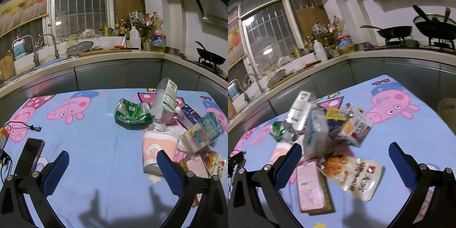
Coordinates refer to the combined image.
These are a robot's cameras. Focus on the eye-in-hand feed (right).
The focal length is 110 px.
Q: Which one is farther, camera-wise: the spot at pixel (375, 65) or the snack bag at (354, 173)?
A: spot at pixel (375, 65)
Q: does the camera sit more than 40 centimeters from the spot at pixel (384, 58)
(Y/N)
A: Y.
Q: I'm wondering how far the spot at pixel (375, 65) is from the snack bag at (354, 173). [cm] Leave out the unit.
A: 71.6
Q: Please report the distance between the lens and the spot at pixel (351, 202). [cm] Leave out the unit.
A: 14.5
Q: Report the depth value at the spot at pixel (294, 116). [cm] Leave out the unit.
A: 30.3
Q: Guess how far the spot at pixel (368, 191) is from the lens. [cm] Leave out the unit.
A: 15.1
